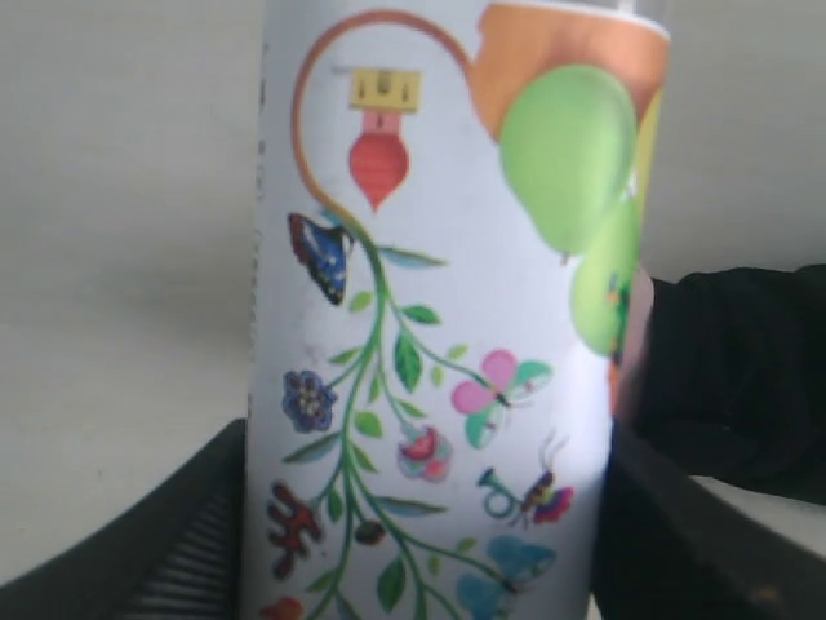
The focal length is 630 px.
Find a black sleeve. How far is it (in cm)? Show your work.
Position in the image: (732, 406)
Endpoints: (732, 270), (732, 482)
Apparent size = 482 - 270 = 212 px
Physical size: about 9.1 cm
Distance = focal length * physical size / apparent size = 630 * 9.1 / 212 = 27.0 cm
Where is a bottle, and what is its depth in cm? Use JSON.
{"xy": [457, 149], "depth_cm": 7.7}
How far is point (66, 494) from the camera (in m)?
0.364
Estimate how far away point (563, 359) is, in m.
0.083
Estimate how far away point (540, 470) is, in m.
0.085
